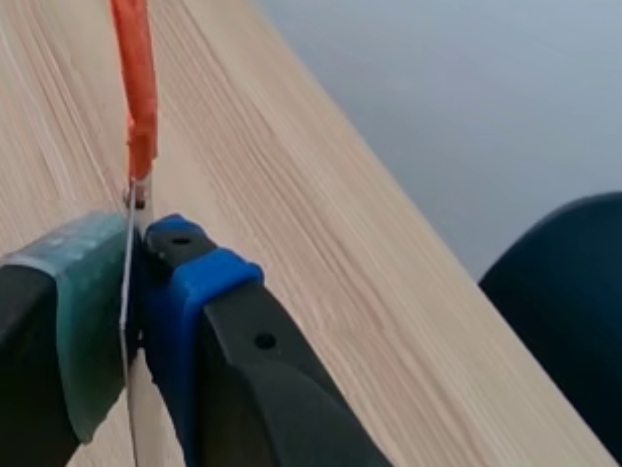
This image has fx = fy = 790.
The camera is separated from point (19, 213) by 52cm.
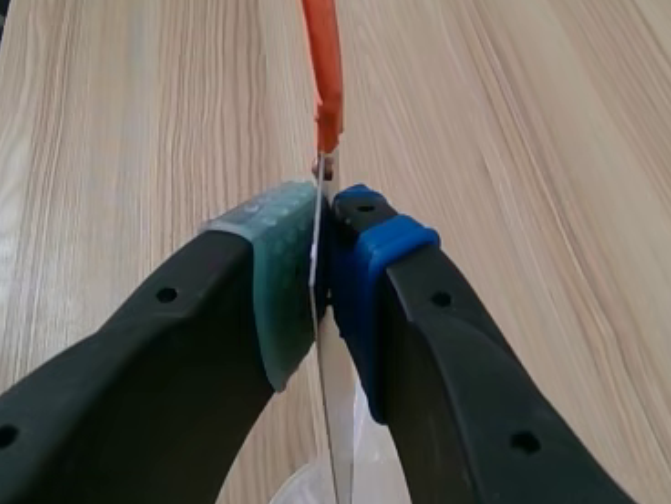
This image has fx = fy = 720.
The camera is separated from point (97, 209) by 48cm.
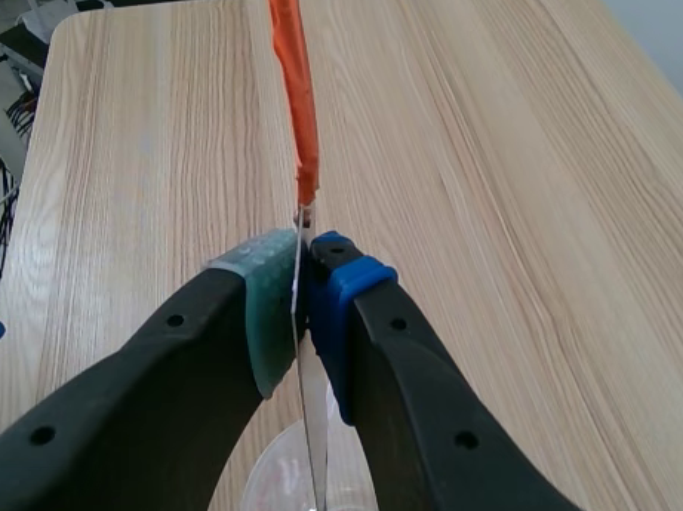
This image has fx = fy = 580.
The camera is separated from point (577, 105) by 53cm.
